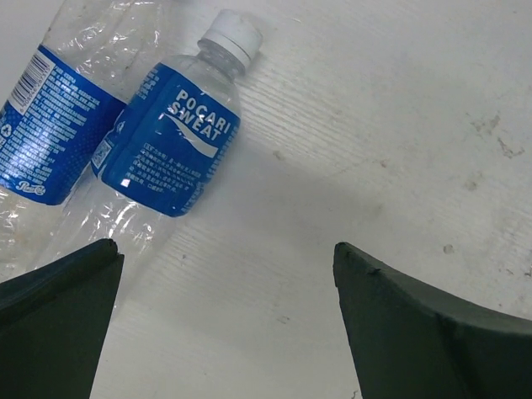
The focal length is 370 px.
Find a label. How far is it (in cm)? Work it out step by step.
Location: (59, 114)
Endpoints: (12, 191), (82, 76)
Span in the image = √((82 − 12)² + (191 − 76)²) = 135 px
Real span ≈ 7.5 cm
Distance from the camera = focal length × real span / span in the image = 370 × 7.5 / 135 = 20.6 cm
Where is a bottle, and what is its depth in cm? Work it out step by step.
Location: (158, 156)
Endpoints: (115, 125), (206, 184)
Span in the image = √((206 − 115)² + (184 − 125)²) = 108 px
Real span ≈ 5.9 cm
Distance from the camera = focal length × real span / span in the image = 370 × 5.9 / 108 = 20.2 cm
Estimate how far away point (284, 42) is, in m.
0.237
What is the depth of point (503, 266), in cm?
25.6
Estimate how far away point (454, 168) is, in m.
0.246
